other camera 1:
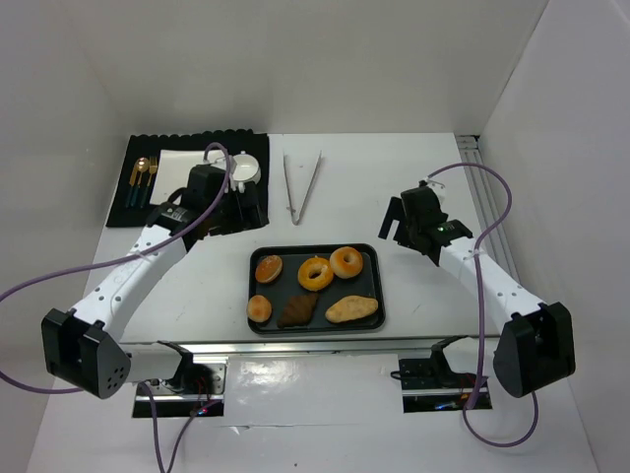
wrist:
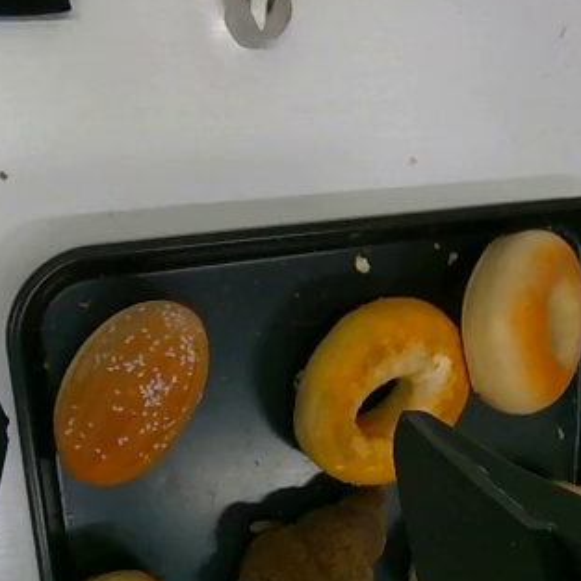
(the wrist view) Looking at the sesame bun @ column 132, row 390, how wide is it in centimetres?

Maybe 5.4 cm.

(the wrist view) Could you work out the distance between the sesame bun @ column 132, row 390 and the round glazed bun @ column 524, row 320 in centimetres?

My estimate is 18.5 cm.

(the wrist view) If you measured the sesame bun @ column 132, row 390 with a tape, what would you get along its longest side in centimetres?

It's about 8.3 cm long.

